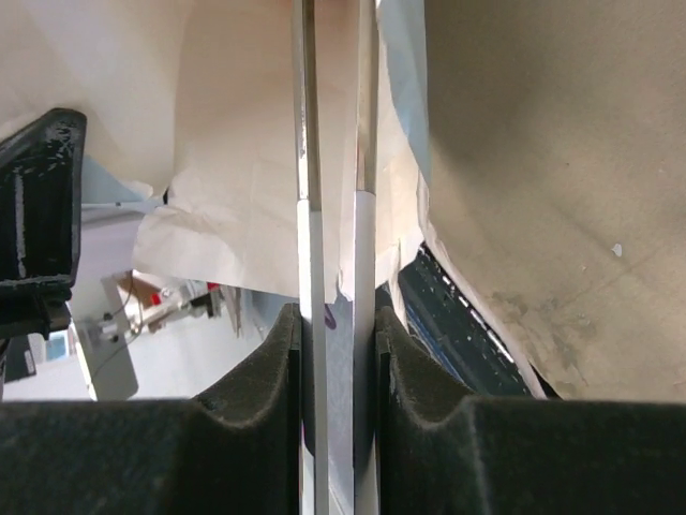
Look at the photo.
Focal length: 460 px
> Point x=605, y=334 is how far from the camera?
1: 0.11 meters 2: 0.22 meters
2
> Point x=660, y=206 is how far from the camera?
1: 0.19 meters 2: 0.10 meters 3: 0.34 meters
1
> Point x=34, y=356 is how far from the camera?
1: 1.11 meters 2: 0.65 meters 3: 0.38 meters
1
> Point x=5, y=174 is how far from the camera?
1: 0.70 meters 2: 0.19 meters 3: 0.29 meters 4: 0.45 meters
2
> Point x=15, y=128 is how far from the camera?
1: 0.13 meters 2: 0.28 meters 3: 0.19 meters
3
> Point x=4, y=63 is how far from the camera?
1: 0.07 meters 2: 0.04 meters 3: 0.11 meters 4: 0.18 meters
4
